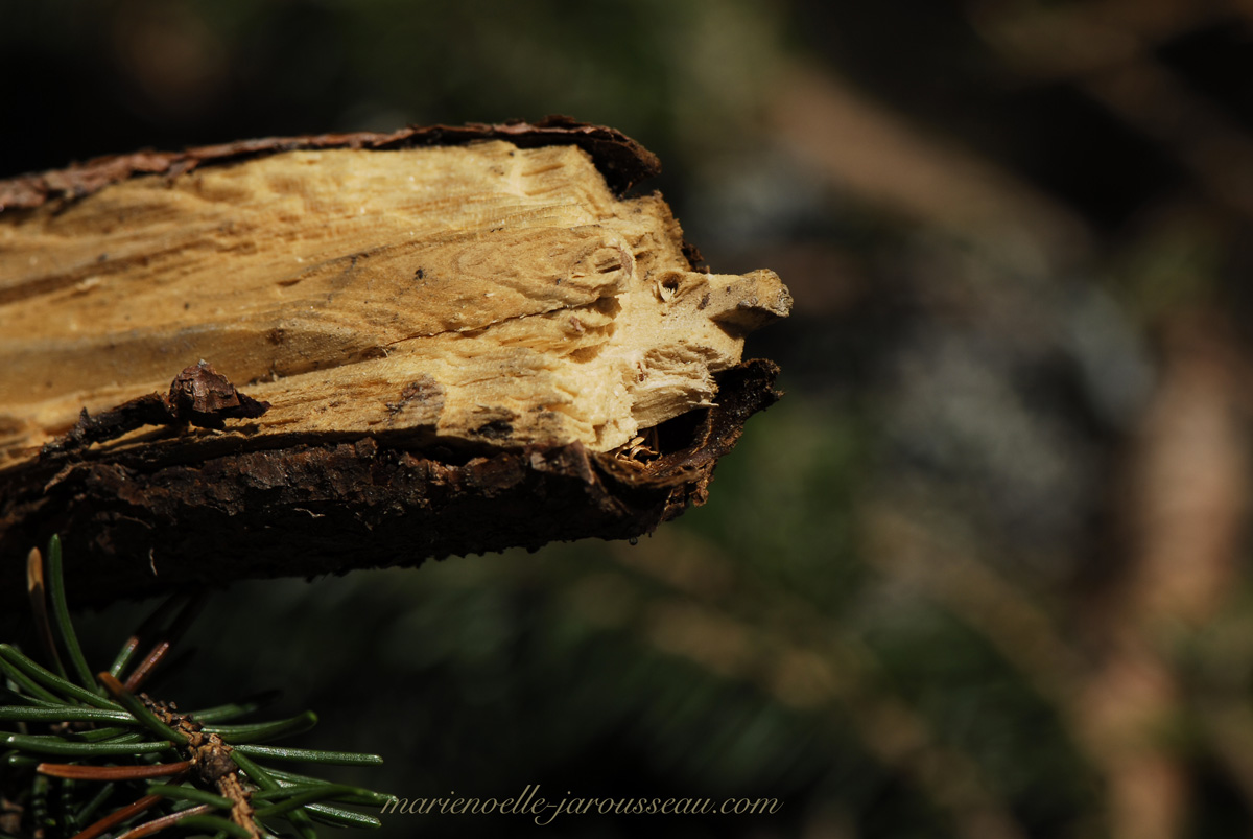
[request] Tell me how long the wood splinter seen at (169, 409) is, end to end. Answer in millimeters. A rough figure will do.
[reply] 21 millimetres
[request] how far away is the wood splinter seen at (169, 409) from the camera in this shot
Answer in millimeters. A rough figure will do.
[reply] 100 millimetres
